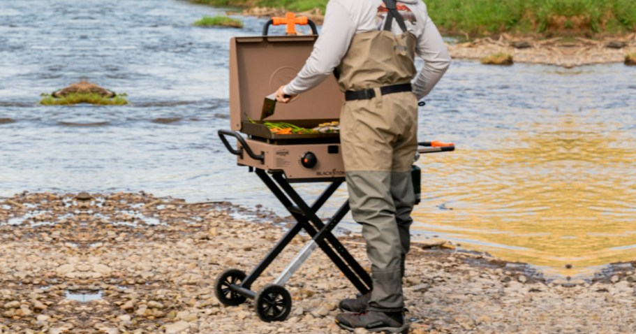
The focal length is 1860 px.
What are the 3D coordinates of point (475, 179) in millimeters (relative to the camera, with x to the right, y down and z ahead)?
(1852, 152, 21889)

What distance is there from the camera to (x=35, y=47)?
60510 millimetres

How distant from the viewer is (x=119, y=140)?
2840 centimetres

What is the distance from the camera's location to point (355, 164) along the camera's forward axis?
34.1ft

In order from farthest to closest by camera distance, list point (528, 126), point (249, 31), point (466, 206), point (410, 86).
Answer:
point (249, 31)
point (528, 126)
point (466, 206)
point (410, 86)

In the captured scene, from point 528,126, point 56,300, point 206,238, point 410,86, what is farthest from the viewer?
point 528,126

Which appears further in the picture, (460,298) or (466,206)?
(466,206)

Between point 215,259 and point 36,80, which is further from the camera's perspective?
point 36,80

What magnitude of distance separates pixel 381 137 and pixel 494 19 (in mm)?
57403

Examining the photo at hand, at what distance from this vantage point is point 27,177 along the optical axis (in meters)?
22.2

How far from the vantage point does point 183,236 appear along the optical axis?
16.4 meters

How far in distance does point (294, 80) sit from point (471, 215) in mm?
8022

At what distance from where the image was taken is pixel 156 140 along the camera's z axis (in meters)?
28.5

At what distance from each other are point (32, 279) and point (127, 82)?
104 feet

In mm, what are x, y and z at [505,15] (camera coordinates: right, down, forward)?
(6669, -5412, 66450)

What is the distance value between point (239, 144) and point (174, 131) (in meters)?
19.4

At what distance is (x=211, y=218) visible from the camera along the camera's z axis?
1789 centimetres

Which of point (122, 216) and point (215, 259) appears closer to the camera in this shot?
point (215, 259)

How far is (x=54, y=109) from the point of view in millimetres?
34732

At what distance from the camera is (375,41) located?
33.6 ft

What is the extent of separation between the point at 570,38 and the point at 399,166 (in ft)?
93.9

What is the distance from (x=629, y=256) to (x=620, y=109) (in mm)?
19397

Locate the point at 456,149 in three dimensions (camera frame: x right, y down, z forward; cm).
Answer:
(196, -25, 2644)
